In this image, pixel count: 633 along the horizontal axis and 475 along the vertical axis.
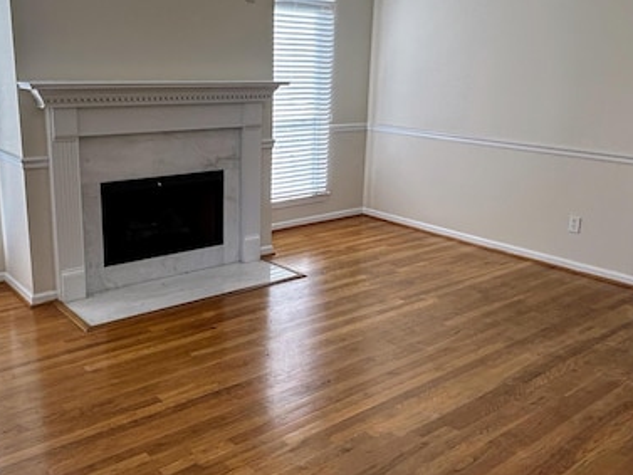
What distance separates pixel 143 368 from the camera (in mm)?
3070

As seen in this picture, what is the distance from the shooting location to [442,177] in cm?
566

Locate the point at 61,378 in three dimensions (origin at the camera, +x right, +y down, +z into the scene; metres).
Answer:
(-1.24, 0.68, 2.94)

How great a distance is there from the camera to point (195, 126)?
414cm

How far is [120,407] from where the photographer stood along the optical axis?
8.94 ft

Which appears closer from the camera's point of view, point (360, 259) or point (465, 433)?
point (465, 433)

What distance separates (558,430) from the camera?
2.75 m

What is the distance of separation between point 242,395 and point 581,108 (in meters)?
3.32

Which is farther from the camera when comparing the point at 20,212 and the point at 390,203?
the point at 390,203

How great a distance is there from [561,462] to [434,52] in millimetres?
3896

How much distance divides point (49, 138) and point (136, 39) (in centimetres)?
85

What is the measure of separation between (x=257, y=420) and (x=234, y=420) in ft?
0.33

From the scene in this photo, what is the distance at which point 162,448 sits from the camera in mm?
2453

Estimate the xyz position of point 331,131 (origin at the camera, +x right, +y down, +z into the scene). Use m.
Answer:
(0.13, -1.00, 5.85)

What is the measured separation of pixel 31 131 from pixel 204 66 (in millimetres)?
1260

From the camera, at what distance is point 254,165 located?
4.57 m

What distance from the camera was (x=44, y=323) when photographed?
3.52m

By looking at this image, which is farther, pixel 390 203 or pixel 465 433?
pixel 390 203

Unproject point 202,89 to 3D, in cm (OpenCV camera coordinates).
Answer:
(-77, -99, 406)

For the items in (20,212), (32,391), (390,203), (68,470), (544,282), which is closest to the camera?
(68,470)

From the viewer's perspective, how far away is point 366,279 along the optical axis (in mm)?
4501

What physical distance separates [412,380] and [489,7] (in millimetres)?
3342

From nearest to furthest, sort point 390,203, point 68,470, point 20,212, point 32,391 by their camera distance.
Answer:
point 68,470 → point 32,391 → point 20,212 → point 390,203
